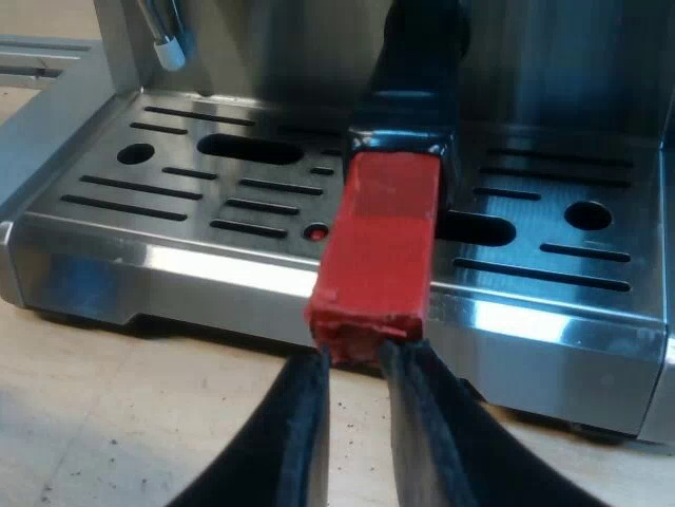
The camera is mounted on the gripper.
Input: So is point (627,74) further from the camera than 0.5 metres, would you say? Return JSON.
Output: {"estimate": false}
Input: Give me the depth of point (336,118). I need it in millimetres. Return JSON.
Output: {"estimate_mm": 346}
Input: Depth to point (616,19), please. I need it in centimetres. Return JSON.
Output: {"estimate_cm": 28.2}
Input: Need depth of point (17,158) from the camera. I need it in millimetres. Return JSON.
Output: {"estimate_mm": 351}
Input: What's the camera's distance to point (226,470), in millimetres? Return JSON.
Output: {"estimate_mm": 74}
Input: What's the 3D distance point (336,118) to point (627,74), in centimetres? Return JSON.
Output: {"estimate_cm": 14.2}
